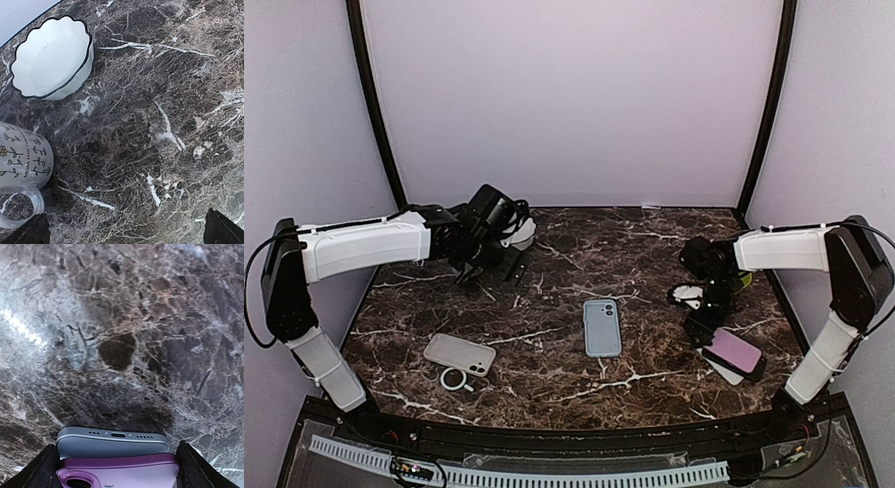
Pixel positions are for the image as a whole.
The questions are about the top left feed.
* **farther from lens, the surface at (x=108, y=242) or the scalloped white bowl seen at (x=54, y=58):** the scalloped white bowl seen at (x=54, y=58)
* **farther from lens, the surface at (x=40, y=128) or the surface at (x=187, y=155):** the surface at (x=40, y=128)
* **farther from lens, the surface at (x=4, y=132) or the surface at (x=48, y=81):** the surface at (x=48, y=81)
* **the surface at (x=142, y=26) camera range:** 28.6 cm
